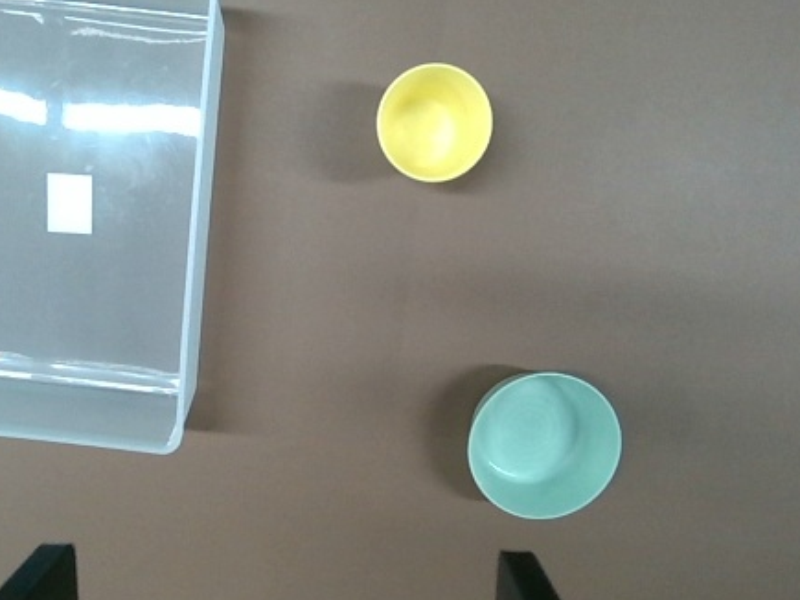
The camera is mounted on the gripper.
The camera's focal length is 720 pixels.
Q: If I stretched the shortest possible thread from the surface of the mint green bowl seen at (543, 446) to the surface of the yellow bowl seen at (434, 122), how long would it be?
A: 172 mm.
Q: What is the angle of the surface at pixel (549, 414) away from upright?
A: 87°.
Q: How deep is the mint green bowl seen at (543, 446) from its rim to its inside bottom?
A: 39 mm.
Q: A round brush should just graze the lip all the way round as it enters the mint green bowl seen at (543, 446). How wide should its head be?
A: 107 mm.
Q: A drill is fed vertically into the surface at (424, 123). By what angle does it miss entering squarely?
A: 12°.
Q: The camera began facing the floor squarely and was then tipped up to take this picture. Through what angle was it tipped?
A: 10°.
